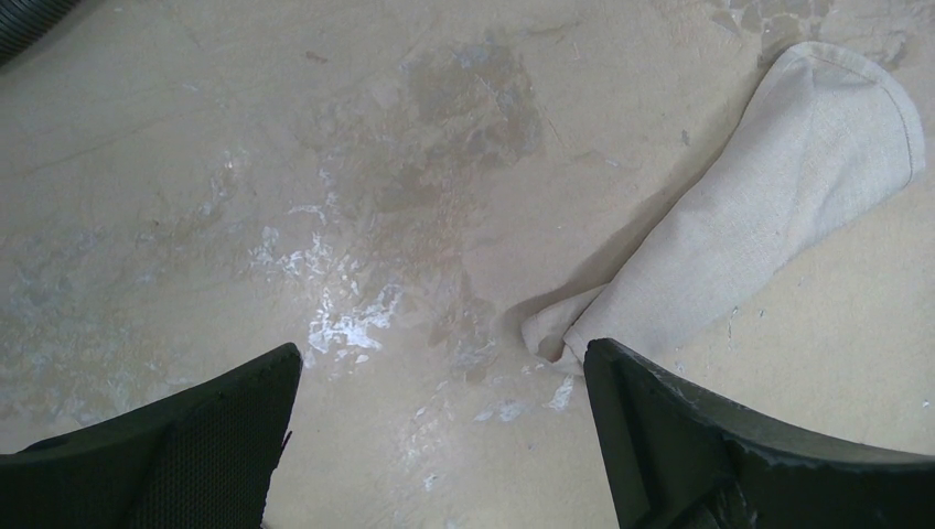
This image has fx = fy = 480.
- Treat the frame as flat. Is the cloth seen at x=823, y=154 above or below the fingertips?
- Above.
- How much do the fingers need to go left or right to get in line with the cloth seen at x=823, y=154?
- 0.221 m to the right.
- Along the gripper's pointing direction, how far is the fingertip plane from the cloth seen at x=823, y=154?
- Approx. 0.163 m.
